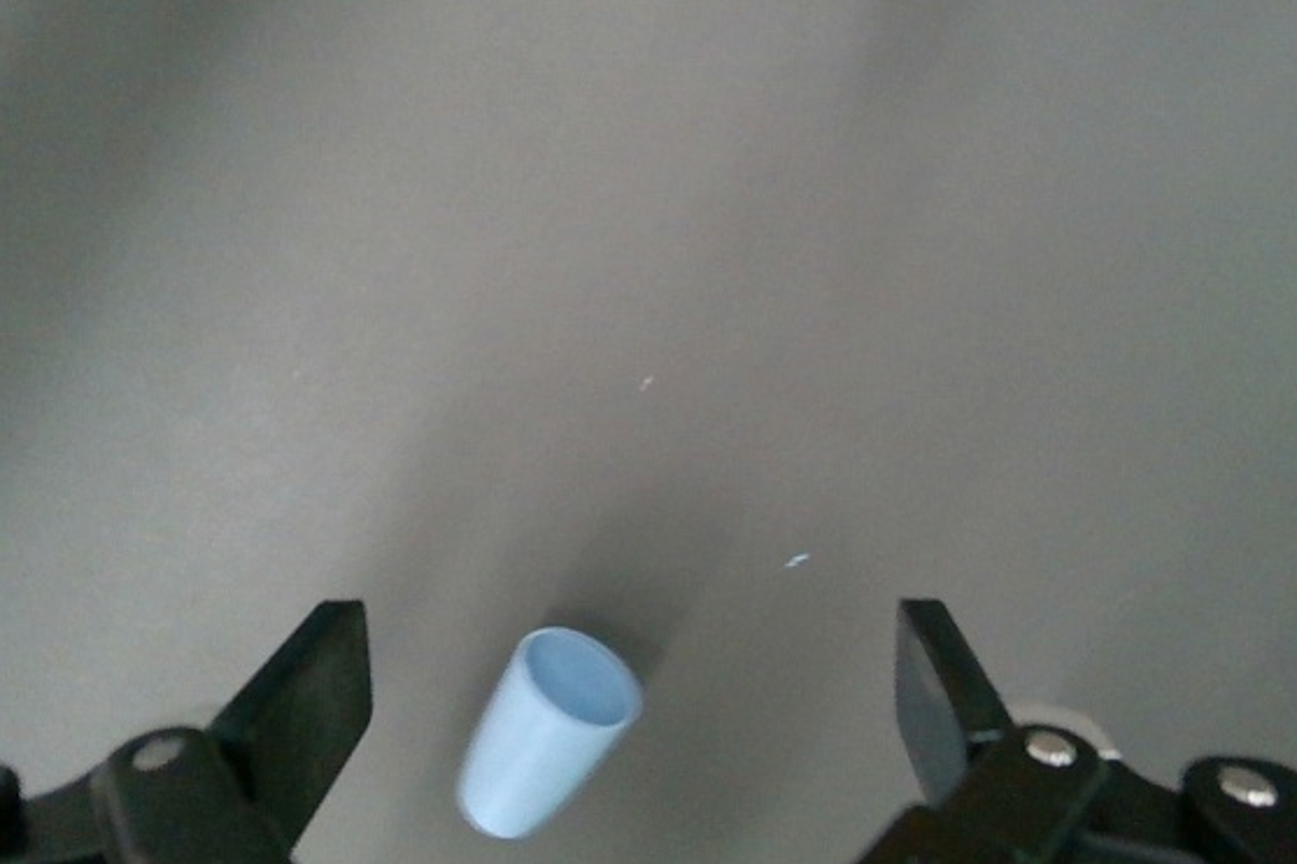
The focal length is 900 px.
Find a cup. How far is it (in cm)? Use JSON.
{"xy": [567, 699], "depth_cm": 52.5}
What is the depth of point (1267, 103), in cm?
54.1
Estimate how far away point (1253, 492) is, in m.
0.586
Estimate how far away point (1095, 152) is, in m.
0.538
